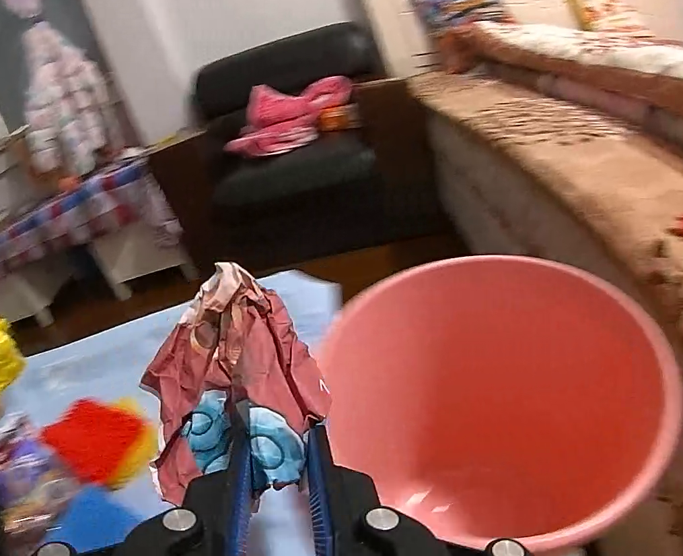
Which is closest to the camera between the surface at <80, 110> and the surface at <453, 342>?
surface at <453, 342>
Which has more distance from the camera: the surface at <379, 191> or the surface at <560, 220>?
surface at <379, 191>
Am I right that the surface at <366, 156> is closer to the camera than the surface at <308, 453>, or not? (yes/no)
No.
